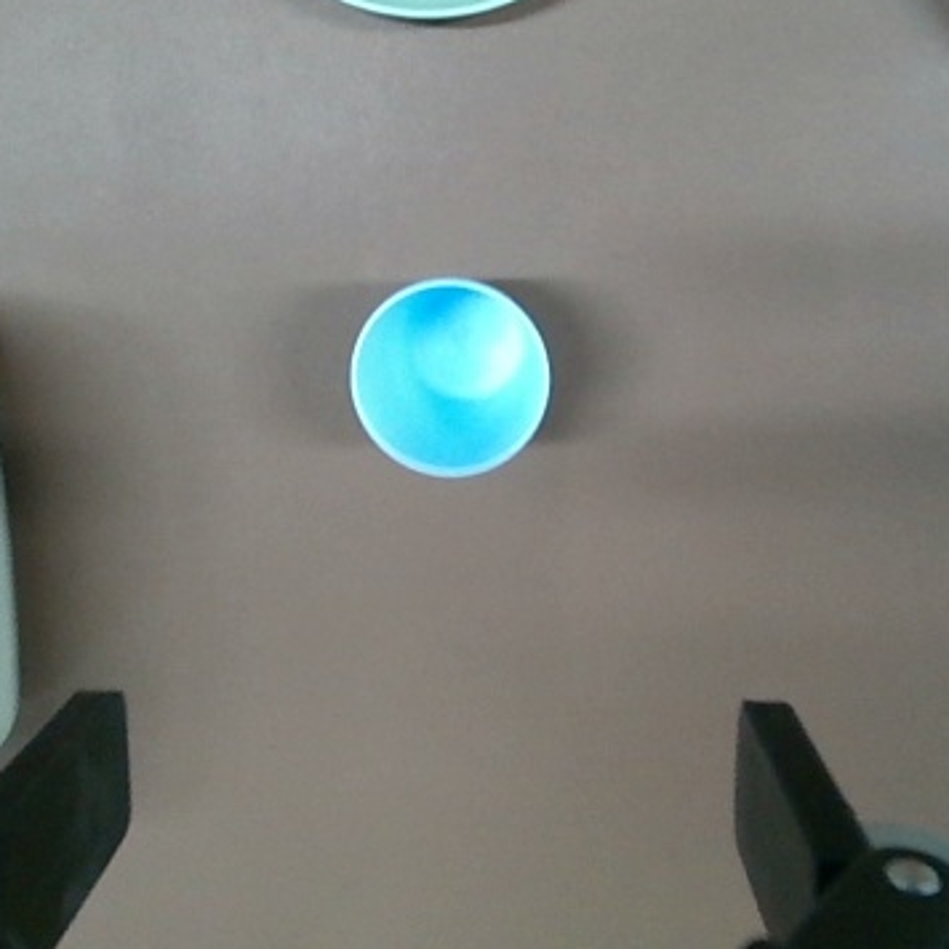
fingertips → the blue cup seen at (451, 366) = 321 mm
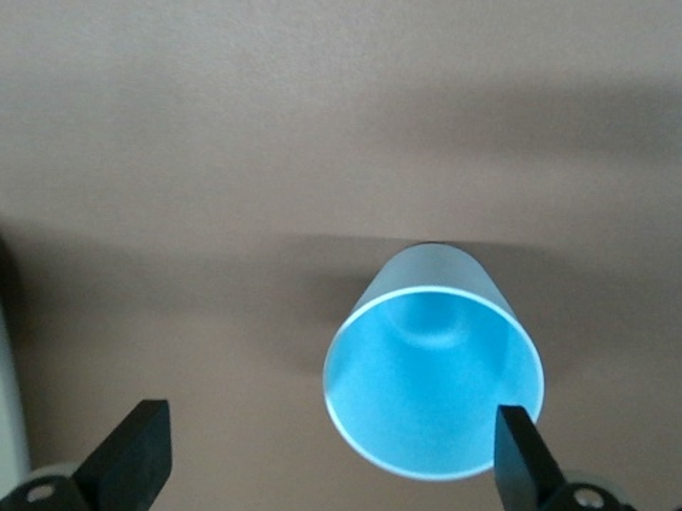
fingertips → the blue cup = 119 mm
